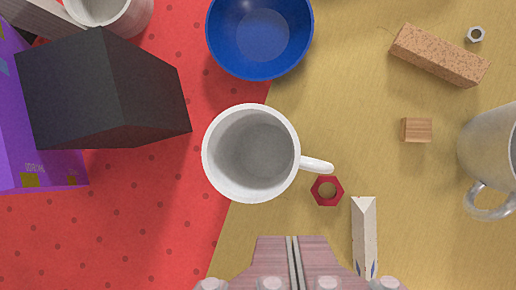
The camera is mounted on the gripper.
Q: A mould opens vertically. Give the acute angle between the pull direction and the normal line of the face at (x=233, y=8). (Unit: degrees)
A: 47°
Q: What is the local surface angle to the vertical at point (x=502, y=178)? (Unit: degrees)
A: 3°
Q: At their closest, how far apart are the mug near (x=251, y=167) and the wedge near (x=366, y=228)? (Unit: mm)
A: 40 mm
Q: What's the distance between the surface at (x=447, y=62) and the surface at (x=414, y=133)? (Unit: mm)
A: 76 mm
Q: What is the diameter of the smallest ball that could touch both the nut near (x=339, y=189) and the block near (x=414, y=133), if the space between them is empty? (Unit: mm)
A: 79 mm
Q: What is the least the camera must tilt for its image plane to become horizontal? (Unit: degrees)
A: 8°
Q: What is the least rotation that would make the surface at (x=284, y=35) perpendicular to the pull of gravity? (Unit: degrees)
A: 1°
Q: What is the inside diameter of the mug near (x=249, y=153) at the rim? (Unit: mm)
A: 77 mm
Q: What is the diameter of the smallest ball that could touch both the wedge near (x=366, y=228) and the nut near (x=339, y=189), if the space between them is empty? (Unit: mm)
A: 11 mm
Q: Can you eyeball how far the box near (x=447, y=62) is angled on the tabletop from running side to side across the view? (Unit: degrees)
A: 28°
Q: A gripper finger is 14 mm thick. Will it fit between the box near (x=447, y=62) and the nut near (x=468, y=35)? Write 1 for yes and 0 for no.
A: 1
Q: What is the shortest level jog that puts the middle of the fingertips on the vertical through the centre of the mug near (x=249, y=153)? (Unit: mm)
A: 54 mm
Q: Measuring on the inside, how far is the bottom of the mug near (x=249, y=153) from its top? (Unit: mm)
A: 110 mm
